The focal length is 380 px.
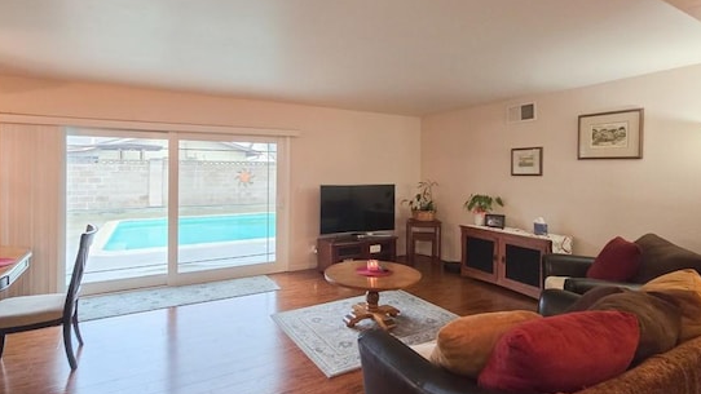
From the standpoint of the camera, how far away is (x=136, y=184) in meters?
4.17

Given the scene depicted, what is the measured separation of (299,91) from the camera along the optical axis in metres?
4.27

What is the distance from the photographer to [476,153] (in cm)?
524

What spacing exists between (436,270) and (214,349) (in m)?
3.29

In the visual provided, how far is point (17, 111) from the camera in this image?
3.52 metres

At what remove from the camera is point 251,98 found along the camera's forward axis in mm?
4658

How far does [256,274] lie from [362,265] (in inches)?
75.7

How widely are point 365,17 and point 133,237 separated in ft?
11.9

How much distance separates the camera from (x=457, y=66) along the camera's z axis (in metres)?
3.36

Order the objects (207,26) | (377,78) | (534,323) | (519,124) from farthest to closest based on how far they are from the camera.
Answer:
1. (519,124)
2. (377,78)
3. (207,26)
4. (534,323)

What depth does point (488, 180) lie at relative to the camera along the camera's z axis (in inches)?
201

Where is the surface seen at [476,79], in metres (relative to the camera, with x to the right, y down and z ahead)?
(1.24, -1.16, 3.80)

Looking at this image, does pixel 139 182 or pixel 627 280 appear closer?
pixel 627 280

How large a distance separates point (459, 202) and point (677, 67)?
2.73m

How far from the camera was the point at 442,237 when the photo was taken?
5801 millimetres

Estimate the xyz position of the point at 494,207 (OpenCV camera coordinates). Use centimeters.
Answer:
(189, 14, 500)

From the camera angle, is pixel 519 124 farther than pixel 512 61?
Yes

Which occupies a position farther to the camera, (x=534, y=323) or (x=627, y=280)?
(x=627, y=280)

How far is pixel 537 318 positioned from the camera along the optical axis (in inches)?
55.5

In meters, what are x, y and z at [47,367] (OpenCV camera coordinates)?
(-2.06, 1.16, 2.44)

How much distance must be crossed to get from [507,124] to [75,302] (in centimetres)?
482

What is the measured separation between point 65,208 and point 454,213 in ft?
15.9

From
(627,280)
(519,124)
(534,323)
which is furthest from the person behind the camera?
(519,124)
